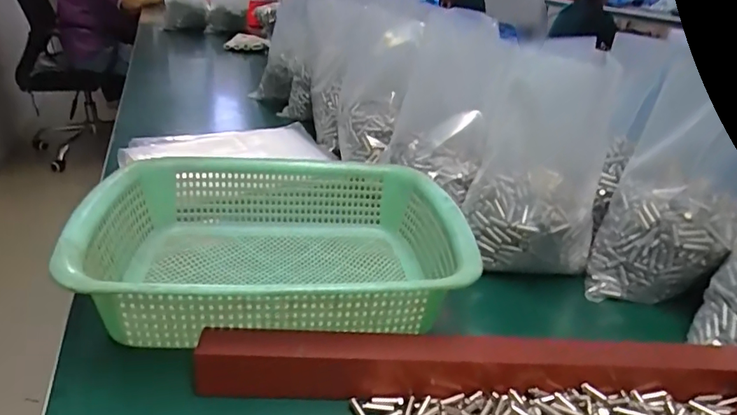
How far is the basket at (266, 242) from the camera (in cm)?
42.8
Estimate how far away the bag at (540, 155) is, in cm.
49.2
